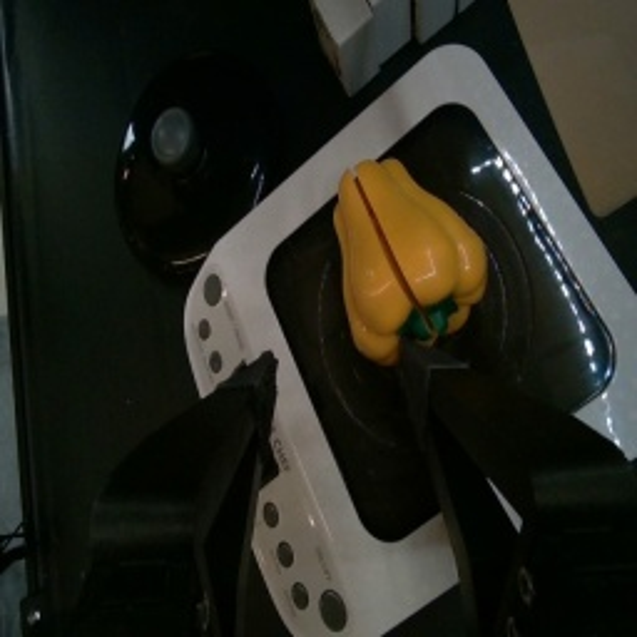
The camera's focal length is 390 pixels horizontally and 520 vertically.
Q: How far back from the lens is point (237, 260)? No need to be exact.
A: 203mm or so.
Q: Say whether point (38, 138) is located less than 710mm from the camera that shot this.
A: Yes.
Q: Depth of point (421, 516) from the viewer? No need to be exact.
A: The depth is 168mm.
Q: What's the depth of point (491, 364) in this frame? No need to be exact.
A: I'd say 166mm.
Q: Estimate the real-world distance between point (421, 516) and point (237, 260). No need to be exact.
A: Close to 127mm.
